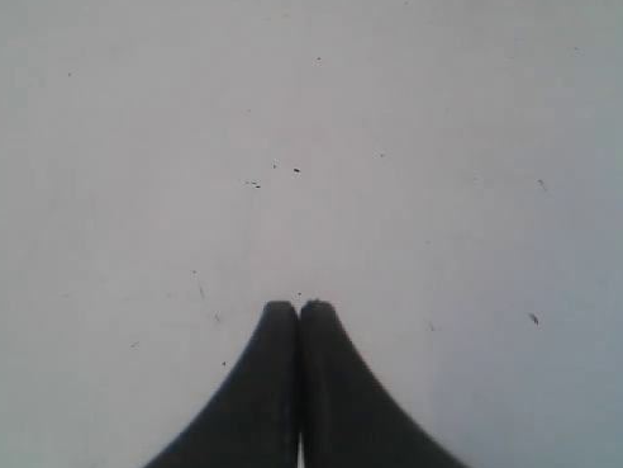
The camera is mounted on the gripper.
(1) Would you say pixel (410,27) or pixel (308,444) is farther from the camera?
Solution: Pixel (410,27).
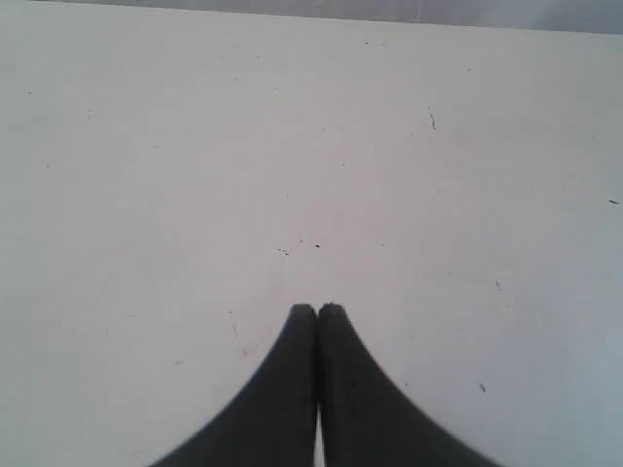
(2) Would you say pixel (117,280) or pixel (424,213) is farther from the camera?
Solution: Pixel (424,213).
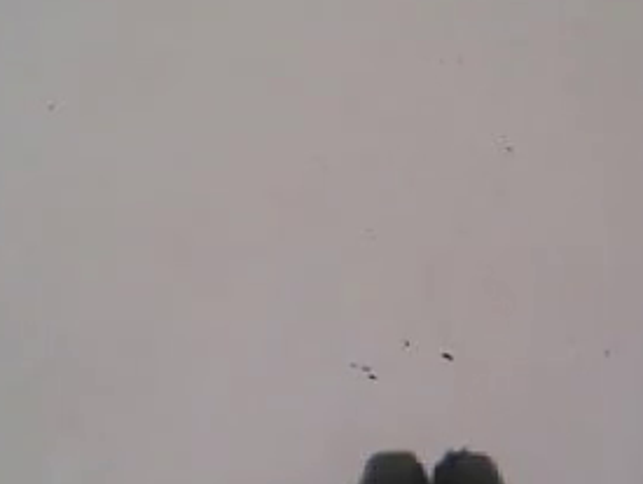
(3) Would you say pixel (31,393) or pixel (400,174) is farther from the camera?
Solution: Pixel (400,174).
